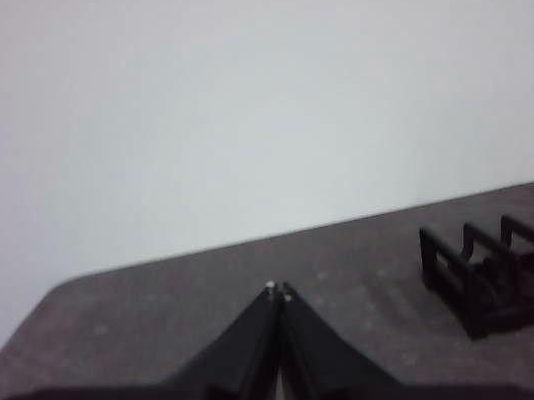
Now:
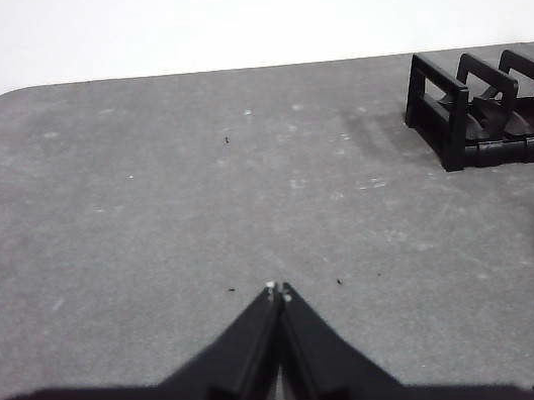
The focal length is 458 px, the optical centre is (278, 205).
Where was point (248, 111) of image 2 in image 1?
hidden
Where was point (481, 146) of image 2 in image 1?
[500, 313]
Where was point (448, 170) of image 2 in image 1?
[473, 338]
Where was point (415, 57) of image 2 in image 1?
[421, 230]
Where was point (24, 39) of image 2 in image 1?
[77, 237]
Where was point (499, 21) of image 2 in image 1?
[496, 169]
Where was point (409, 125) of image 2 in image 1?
[428, 289]
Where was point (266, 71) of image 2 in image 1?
[290, 238]
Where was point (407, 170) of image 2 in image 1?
[433, 341]
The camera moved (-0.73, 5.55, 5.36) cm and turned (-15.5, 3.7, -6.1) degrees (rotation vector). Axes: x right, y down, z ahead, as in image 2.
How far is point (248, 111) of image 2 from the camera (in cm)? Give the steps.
In image 1: hidden, so can't triangulate
Depth by eye ~ 58.9 cm
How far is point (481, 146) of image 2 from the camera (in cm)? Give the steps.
In image 1: (500, 313)
Lens distortion: small
Corrected for the turn = (500, 313) rotated by (15.5, -3.7, 6.1) degrees = (453, 206)
Shift in y = 206 - 146 = 60 px
Pixels from centre = 206 - 205 = 1 px
Depth = (focal length * move down - pixels from centre * move ahead) / shift = (458 * 5.55 - 1 * 5.36) / 60 = (2541.9 - 5.36) / 60 = 2536.54 / 60 = 42.3 cm
